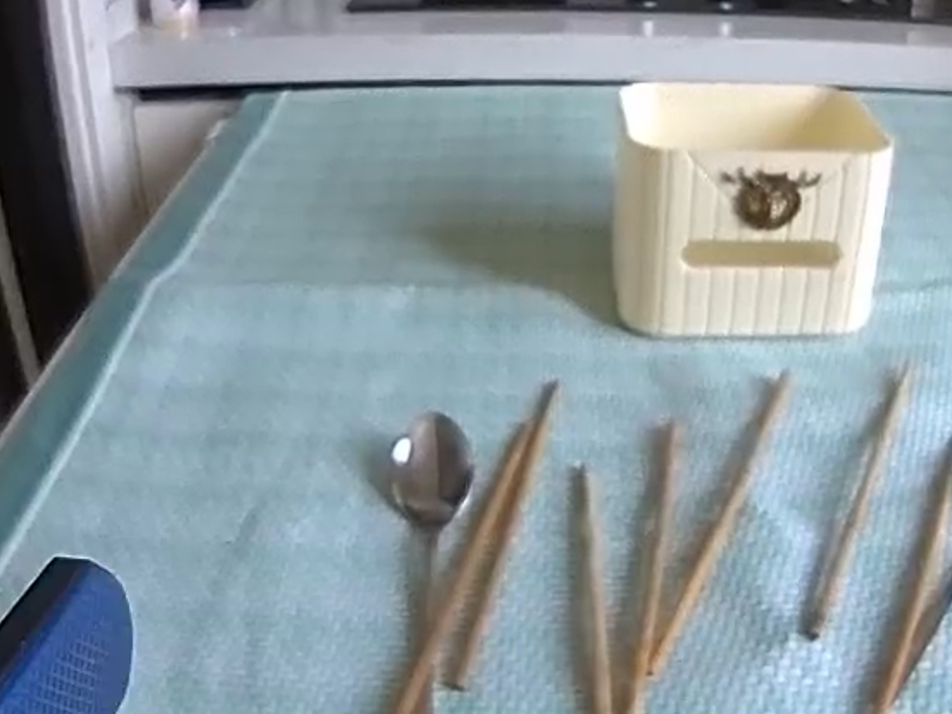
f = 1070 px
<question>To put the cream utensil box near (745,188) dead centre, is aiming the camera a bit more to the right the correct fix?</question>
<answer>yes</answer>
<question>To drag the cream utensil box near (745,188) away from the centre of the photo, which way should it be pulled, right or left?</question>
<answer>right</answer>
